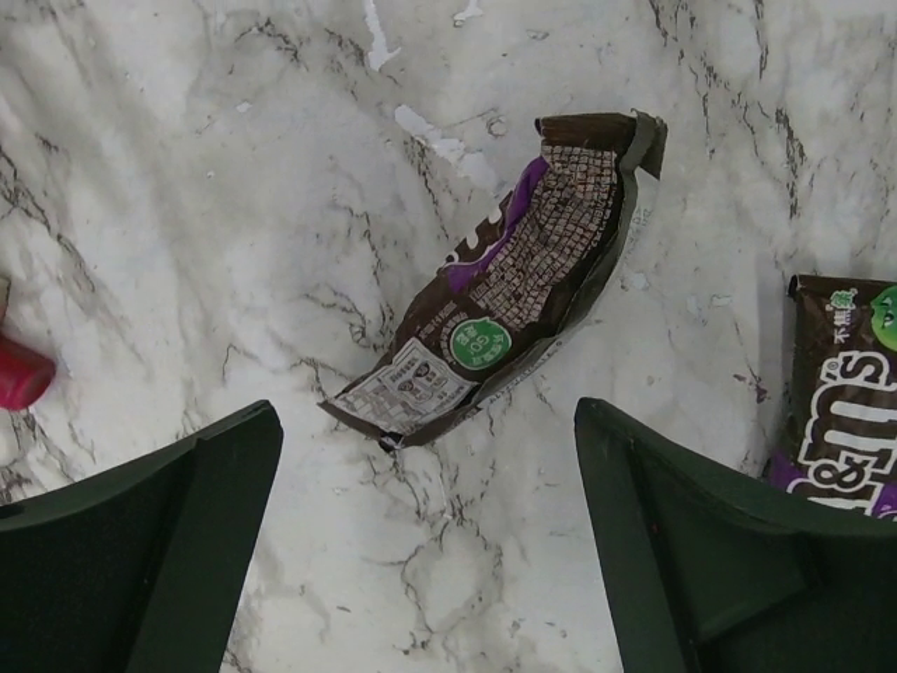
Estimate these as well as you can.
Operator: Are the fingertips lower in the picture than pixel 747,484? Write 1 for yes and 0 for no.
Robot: 0.
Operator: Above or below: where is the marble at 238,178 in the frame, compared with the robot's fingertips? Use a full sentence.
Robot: In the frame, the marble at 238,178 is above the robot's fingertips.
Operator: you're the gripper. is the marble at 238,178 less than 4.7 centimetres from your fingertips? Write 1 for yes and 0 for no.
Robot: 0
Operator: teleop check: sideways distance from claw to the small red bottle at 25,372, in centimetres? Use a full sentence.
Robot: Compared with the fingertips, the small red bottle at 25,372 sits off to the side by 14.3 centimetres to the left.
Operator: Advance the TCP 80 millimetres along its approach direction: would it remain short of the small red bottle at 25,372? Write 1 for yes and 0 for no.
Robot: 0
